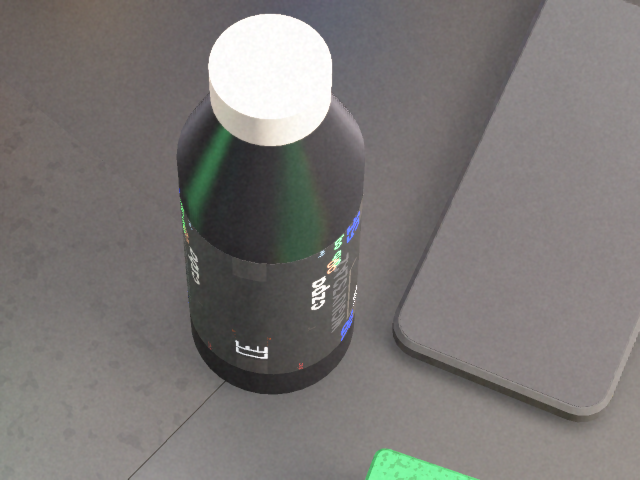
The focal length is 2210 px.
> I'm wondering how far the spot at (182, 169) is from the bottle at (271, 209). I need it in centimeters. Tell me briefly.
approx 2.8 centimeters
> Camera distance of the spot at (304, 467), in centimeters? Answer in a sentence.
It's roughly 64.3 centimeters from the lens.
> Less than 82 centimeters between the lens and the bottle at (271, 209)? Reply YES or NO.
YES
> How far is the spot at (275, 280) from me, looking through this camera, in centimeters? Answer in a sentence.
Its depth is about 58.4 centimeters.
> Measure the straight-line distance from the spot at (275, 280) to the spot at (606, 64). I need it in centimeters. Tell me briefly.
Somewhere around 16.7 centimeters.
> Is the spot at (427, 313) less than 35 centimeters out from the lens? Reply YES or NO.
NO
